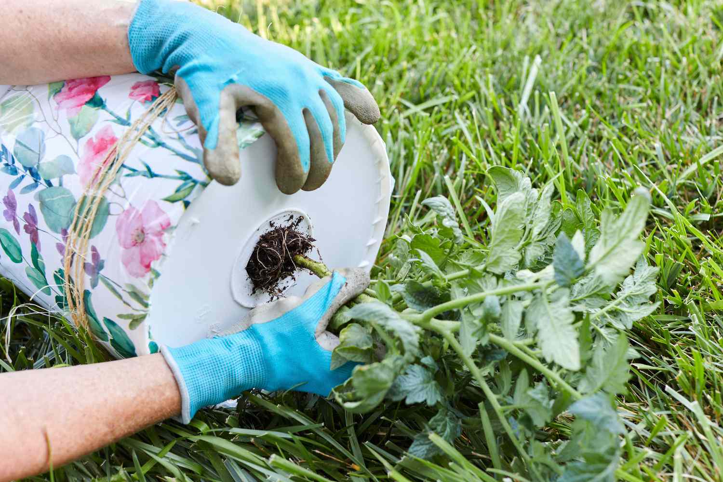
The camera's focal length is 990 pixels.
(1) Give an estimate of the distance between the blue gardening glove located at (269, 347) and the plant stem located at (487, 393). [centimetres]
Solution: 22.9 centimetres
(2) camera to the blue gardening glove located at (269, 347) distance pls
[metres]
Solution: 0.980 metres
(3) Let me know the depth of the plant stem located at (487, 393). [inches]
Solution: 34.4 inches
